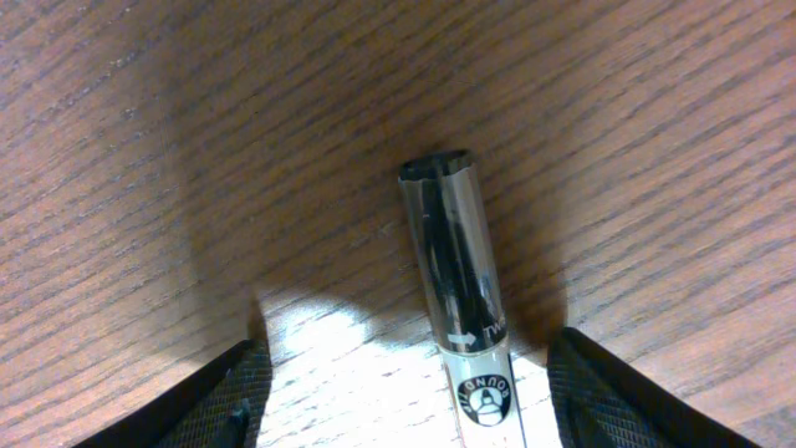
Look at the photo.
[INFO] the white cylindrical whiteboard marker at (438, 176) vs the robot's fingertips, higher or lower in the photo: higher
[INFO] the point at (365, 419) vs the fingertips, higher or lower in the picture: lower
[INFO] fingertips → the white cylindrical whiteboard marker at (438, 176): 5 centimeters
